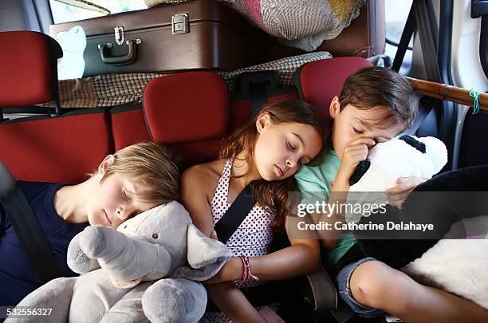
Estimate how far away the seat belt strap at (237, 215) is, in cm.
109.0
